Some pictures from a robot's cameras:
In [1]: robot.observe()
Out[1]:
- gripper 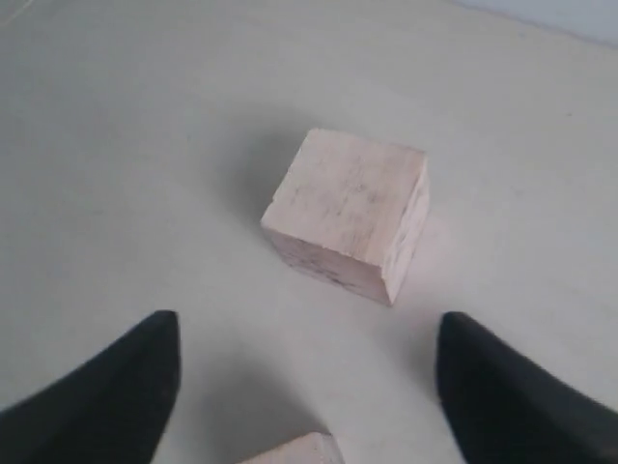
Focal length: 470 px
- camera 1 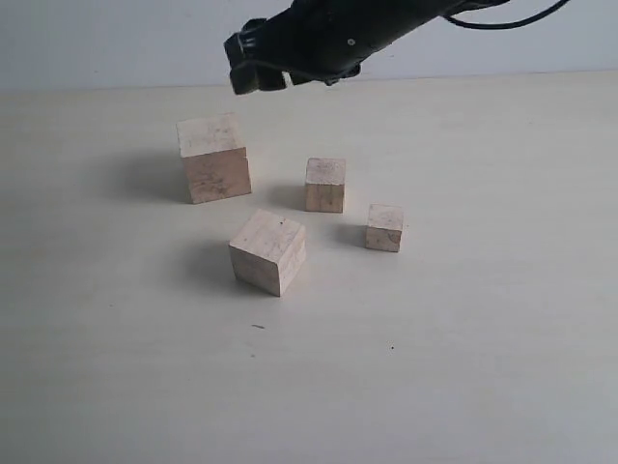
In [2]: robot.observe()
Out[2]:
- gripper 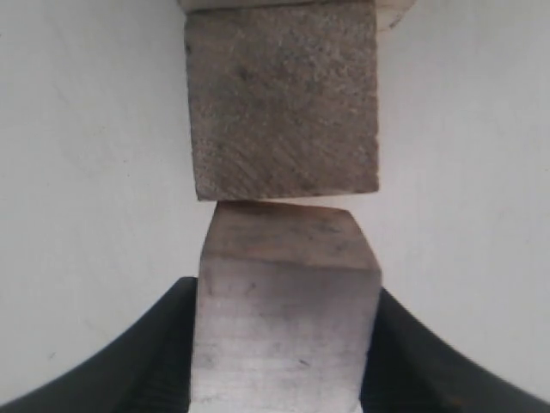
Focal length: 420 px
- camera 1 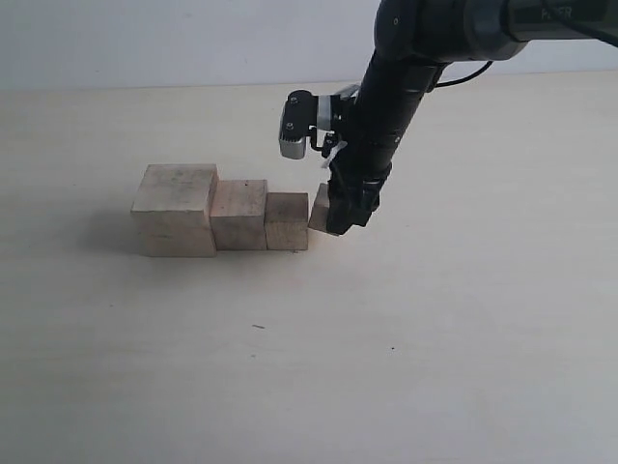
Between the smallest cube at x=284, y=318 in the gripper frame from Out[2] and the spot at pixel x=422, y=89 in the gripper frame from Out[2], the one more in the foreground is the smallest cube at x=284, y=318 in the gripper frame from Out[2].
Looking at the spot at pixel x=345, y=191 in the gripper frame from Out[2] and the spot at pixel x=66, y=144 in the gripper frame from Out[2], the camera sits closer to the spot at pixel x=345, y=191 in the gripper frame from Out[2].
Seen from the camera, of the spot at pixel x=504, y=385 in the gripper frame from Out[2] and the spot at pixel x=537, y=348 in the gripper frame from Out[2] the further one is the spot at pixel x=537, y=348 in the gripper frame from Out[2].
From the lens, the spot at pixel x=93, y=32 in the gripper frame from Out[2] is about 15 centimetres away.
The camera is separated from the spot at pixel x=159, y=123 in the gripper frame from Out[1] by 44 centimetres.
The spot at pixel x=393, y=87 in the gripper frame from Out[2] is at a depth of 15 centimetres.
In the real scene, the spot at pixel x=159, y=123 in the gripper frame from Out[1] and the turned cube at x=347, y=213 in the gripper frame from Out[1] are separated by 26 centimetres, point to point.
